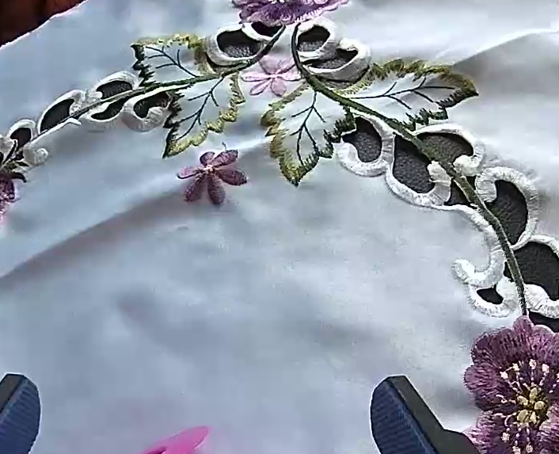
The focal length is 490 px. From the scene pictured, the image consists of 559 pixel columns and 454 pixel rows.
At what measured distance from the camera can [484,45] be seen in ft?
0.677

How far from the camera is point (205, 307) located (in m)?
0.178

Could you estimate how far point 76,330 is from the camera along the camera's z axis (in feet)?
0.601

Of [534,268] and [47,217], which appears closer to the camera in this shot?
[534,268]

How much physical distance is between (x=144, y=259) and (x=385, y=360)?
0.336ft

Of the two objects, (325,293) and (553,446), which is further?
(325,293)

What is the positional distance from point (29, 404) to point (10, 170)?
177mm

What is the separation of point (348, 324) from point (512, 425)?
66 millimetres

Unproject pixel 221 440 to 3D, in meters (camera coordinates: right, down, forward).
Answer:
(-0.018, 0.072, 0.152)

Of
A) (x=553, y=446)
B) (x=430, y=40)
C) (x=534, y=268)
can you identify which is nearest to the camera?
(x=553, y=446)

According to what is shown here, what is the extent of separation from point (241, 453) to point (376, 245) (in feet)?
0.284

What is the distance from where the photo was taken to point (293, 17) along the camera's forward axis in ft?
0.792

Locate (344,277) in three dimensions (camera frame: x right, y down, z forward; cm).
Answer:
(2.3, 1.8, 17.2)

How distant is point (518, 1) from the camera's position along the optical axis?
21.6 cm

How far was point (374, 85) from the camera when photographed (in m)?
0.210

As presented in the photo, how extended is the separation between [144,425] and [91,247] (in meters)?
0.082

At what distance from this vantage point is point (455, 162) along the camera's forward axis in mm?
183

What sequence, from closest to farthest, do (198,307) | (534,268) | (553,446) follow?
1. (553,446)
2. (534,268)
3. (198,307)

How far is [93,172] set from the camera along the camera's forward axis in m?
0.221

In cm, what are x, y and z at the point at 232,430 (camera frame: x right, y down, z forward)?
(-1.4, 6.8, 15.3)

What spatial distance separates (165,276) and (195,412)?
0.182 feet

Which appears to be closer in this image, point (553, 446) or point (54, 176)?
point (553, 446)

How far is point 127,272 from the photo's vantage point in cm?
19.1
